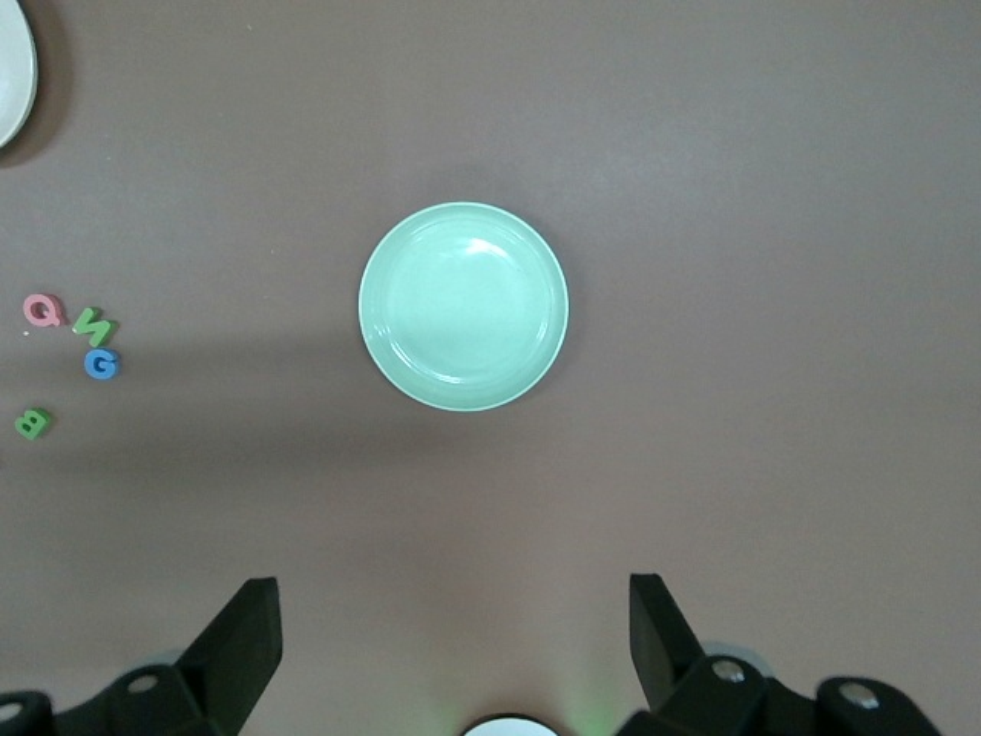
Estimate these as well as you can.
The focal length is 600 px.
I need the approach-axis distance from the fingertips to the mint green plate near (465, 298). 16.9 in
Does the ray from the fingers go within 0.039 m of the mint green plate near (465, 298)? no
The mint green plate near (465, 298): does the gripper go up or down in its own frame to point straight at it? up
